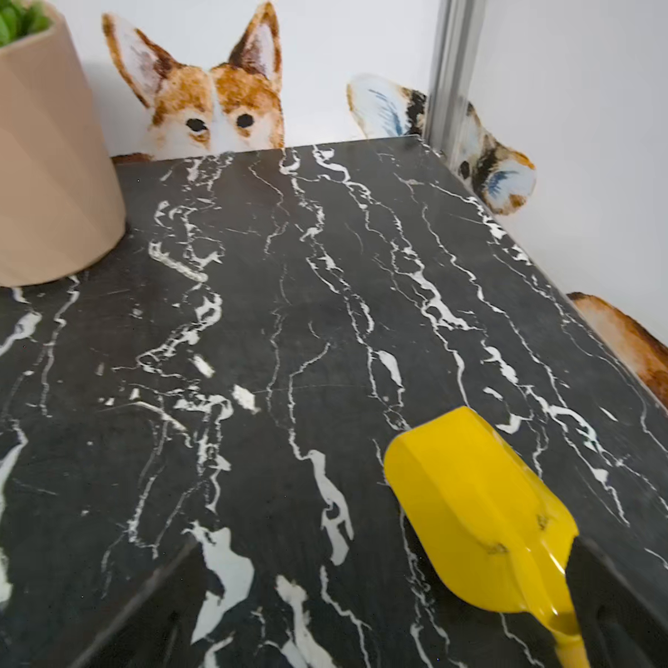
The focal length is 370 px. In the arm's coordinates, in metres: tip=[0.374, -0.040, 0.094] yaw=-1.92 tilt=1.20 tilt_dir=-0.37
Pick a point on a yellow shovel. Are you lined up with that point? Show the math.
Yellow shovel: pixel (494, 525)
Going straight down, the gripper lands at: (376, 610)
Offset right in the picture: about 0.047 m
Offset up in the picture: about 0.026 m
Picture right, in the arm's axes = (cos(yaw), sin(yaw)) = (cos(-1.92), sin(-1.92)) = (-0.342, -0.940)
Picture up, in the arm's axes = (-sin(yaw), cos(yaw)) = (0.940, -0.342)
Move = offset right * picture right + offset up * picture up = 0.047 * (-0.342, -0.940) + 0.026 * (0.940, -0.342) = (0.008, -0.053) m
New position = tip + move = (0.374, -0.040) + (0.008, -0.053) = (0.382, -0.093) m
Distance to move = sqrt(0.008^2 + (-0.053)^2) = 0.054 m
Lined up (within 0.02 m)? 0.054 >= 0.02, so no
